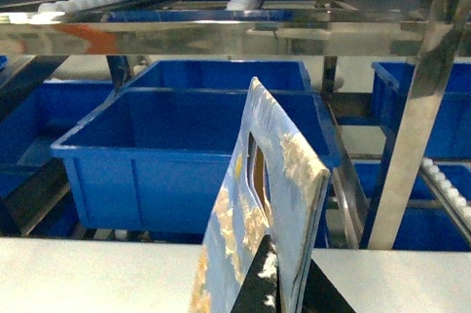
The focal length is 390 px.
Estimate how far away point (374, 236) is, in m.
0.585
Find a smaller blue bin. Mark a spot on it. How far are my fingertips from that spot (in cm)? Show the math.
Where the fingertips would meet: pixel (277, 250), depth ≈ 10.0 cm
Smaller blue bin: pixel (166, 74), depth ≈ 125.6 cm
Forward = object depth - fingertip depth = 125.6 - 10.0 = 115.6 cm
Right of the fingertips ≈ -25.6 cm
Down from the fingertips ≈ -30.7 cm
Straight-line distance = √(forward² + right² + down²) = √(115.6² + (-25.6)² + (-30.7)²) = 122.3 cm
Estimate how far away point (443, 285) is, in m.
0.556
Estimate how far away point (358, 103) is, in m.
1.275
